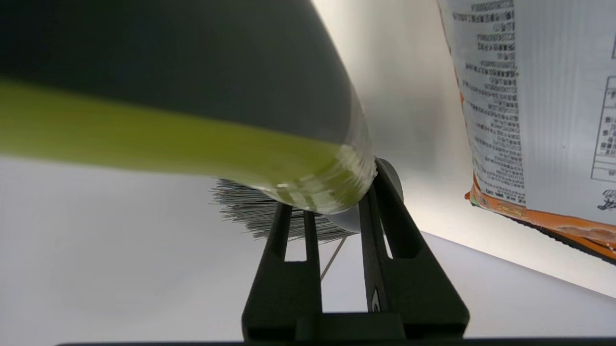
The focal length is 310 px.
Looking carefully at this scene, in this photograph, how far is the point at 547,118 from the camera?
0.313 ft

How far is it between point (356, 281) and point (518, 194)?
0.23 m

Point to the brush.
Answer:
(257, 207)

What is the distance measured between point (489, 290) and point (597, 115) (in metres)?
0.24

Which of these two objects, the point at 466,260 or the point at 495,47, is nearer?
the point at 495,47

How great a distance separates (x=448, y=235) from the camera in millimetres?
330

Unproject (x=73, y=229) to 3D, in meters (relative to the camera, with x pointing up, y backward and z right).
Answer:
(-0.069, -0.403, -0.314)

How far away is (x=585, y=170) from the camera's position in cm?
10.1

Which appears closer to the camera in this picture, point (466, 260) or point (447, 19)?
point (447, 19)

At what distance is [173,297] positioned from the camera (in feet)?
1.24

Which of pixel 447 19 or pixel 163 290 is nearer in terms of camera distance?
pixel 447 19

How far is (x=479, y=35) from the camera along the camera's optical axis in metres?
0.09

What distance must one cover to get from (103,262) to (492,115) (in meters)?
0.45

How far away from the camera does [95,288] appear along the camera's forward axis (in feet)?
1.25

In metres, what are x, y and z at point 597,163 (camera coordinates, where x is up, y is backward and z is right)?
(0.004, -0.096, 0.089)

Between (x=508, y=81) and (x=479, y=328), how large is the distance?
249 mm

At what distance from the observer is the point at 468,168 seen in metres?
0.22

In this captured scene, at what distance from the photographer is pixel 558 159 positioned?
10.4cm
